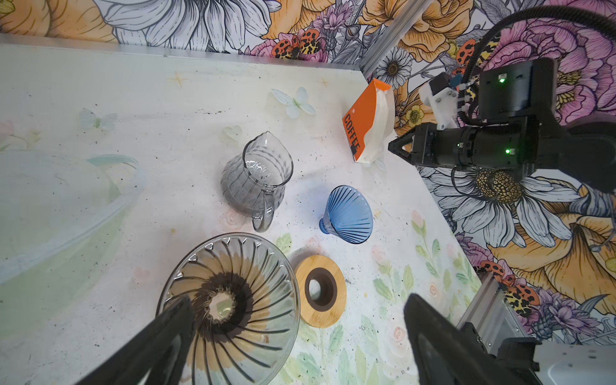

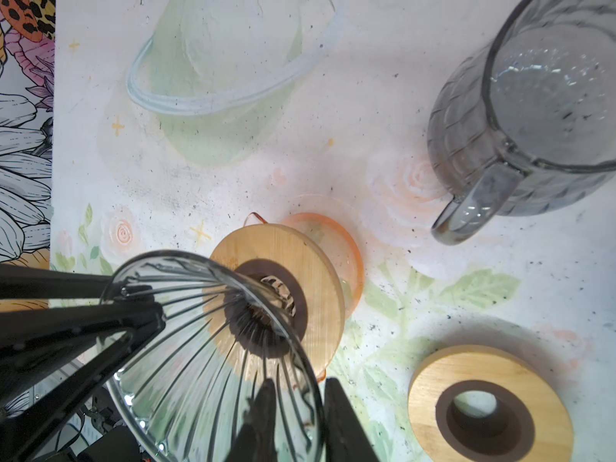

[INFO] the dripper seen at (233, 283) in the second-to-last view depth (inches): 8.9
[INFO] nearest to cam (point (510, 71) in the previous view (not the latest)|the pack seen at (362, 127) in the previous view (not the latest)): point (510, 71) in the previous view (not the latest)
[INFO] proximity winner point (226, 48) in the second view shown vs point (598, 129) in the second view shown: point (598, 129) in the second view shown
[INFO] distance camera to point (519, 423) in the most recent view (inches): 7.0
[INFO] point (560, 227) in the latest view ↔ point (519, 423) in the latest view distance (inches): 5.1
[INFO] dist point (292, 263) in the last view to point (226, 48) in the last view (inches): 9.6
